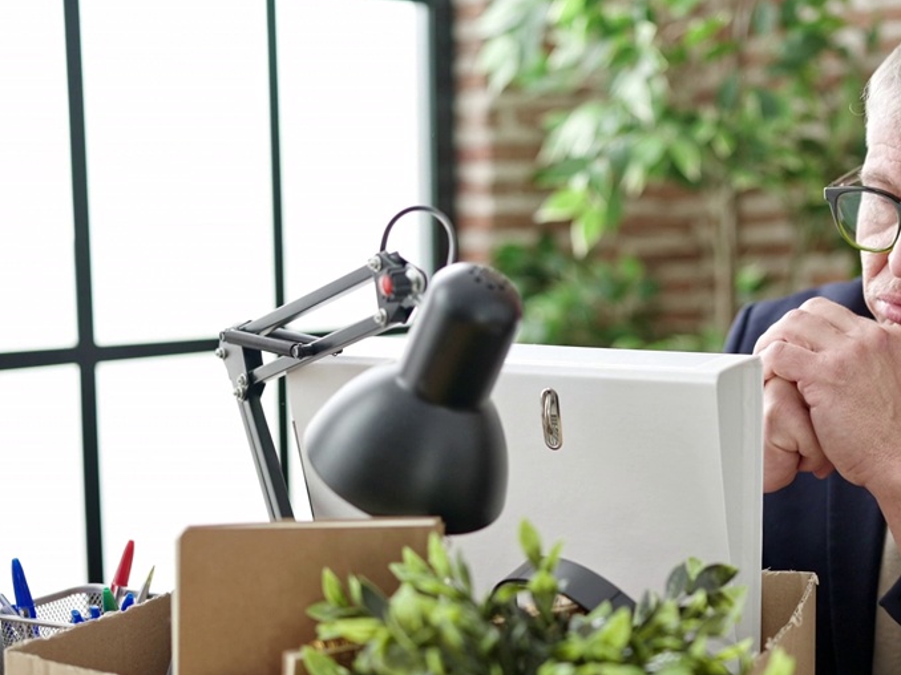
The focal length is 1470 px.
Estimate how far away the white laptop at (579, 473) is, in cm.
104.8
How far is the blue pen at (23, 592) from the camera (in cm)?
123.8
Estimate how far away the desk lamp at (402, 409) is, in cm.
87.5
